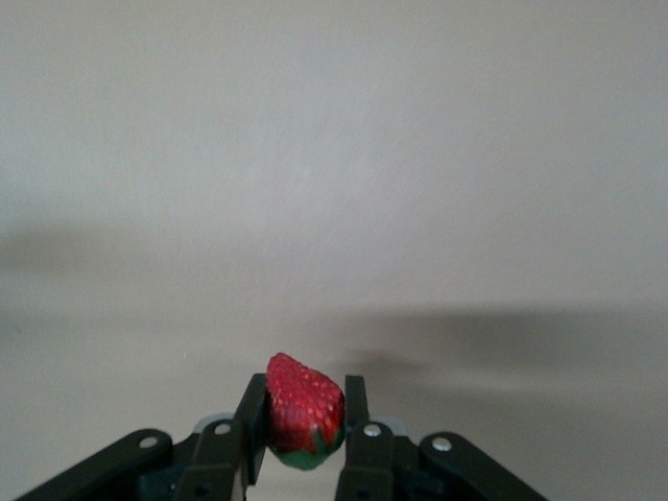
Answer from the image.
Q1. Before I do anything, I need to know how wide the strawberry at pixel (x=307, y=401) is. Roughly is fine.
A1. 1 inch

